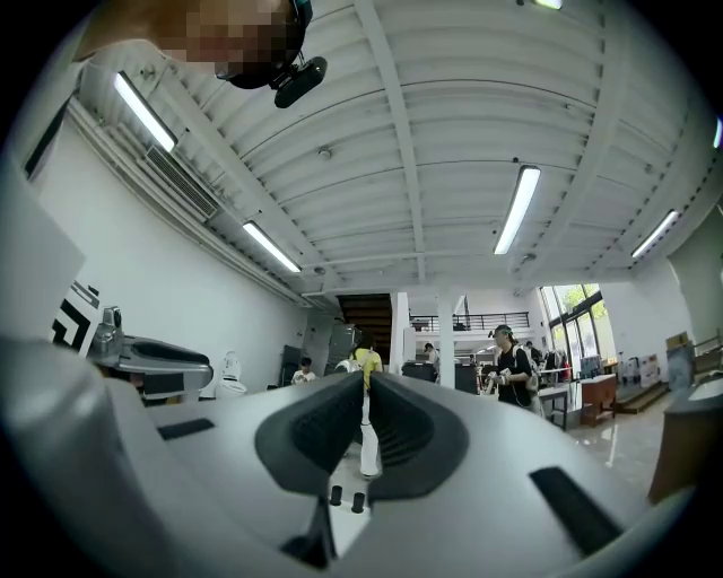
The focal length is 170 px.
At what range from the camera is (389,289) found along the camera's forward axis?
3337 mm

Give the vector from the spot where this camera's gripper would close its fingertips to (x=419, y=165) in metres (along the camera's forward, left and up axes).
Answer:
(1.284, -0.524, 1.247)

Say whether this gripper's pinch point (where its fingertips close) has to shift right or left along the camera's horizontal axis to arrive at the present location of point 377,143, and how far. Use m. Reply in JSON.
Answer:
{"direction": "right", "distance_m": 0.114}

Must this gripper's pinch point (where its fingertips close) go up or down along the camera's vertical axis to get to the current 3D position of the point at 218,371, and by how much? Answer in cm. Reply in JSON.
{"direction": "down", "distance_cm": 143.1}

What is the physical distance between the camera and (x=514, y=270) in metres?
2.634

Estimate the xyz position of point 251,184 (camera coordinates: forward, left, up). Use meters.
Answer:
(1.550, 1.306, 1.196)

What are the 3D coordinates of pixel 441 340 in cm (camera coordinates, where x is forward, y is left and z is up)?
(261.4, -123.7, -84.3)

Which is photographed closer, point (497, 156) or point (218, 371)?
point (497, 156)

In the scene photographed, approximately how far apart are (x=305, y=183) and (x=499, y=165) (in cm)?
204.1

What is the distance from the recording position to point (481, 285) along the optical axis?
2.803m

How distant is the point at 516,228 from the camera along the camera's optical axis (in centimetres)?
144.2

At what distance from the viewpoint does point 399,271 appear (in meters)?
3.206

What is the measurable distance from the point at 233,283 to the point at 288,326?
1838mm

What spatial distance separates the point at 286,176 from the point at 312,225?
783 mm

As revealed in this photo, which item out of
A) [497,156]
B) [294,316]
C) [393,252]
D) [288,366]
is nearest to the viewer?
[497,156]

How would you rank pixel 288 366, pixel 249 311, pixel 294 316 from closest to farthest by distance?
1. pixel 249 311
2. pixel 288 366
3. pixel 294 316

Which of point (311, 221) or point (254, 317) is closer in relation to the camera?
point (311, 221)

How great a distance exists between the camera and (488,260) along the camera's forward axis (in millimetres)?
2523

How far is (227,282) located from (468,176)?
3.986 meters

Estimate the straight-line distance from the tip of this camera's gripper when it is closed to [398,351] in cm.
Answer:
345.5

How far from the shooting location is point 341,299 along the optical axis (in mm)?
4130

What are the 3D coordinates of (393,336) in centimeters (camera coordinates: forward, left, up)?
(314.0, -52.6, -90.6)

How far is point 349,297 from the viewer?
4.082m

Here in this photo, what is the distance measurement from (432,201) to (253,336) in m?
3.979

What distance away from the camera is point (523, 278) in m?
2.526

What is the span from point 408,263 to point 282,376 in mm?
3780
